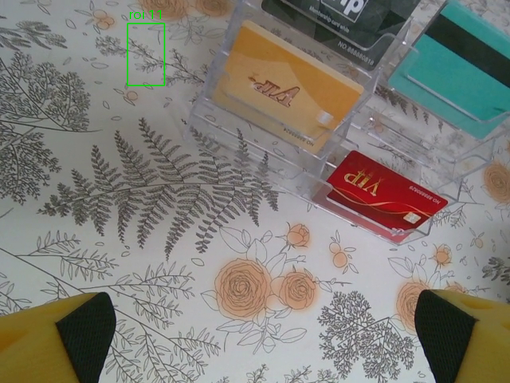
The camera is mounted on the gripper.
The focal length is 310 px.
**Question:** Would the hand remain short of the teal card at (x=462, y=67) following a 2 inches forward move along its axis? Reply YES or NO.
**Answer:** YES.

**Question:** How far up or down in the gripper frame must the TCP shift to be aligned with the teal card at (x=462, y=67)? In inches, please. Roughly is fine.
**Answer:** 2 inches up.

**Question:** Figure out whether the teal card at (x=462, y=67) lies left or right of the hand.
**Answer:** Right.

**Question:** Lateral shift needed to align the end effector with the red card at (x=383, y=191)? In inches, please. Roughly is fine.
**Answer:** 4 inches right.

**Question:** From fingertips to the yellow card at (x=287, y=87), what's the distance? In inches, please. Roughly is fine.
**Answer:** 6 inches.

